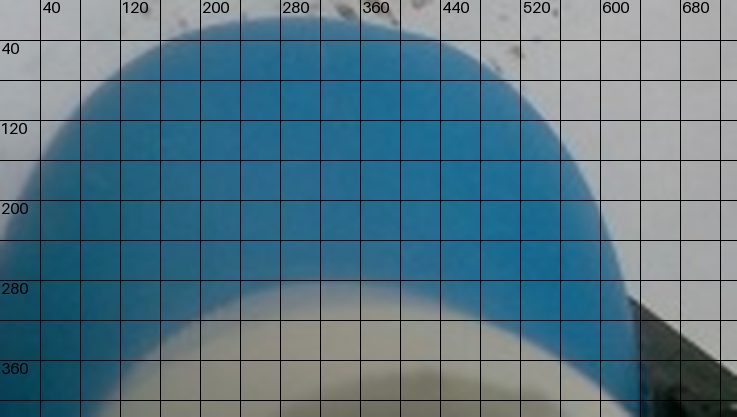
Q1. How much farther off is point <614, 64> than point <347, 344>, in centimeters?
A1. 35.3 cm.

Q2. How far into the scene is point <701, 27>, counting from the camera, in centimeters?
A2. 42.0 cm.

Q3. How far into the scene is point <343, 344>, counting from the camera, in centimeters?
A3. 6.2 cm.

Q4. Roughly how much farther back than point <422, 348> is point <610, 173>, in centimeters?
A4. 35.3 cm.

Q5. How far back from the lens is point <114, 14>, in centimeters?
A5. 38.2 cm.

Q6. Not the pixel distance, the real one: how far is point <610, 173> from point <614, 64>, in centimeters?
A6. 4.5 cm.

